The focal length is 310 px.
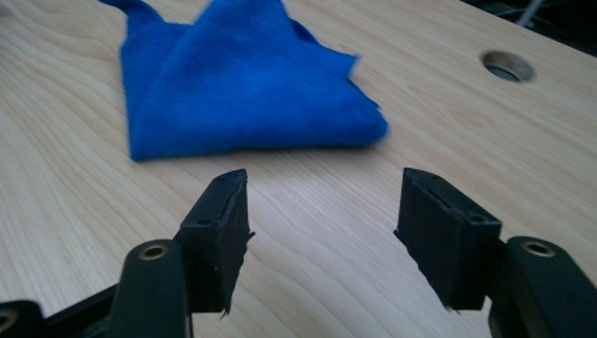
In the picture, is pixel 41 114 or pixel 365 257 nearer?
pixel 365 257

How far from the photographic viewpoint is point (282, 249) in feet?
0.547

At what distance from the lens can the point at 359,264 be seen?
0.165 metres

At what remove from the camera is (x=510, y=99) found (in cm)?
25.6

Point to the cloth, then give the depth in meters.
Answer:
[247, 82], 0.205 meters

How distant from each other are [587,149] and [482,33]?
0.157m

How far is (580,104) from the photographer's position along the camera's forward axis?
0.258 metres

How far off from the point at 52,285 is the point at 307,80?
7.16 inches

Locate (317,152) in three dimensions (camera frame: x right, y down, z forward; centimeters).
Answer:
(1.4, -1.2, 20.8)

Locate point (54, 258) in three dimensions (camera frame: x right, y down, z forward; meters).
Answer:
(-0.125, 0.045, 0.155)

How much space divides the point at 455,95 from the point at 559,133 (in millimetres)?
82

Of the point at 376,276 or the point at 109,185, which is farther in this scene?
the point at 109,185

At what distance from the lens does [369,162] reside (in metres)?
0.206

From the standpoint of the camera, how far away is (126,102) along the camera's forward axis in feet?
0.731

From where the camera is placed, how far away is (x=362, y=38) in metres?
0.293

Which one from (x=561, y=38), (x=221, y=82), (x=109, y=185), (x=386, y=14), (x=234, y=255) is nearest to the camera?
(x=234, y=255)

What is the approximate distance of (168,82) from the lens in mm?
194

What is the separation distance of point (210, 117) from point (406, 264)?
0.470ft
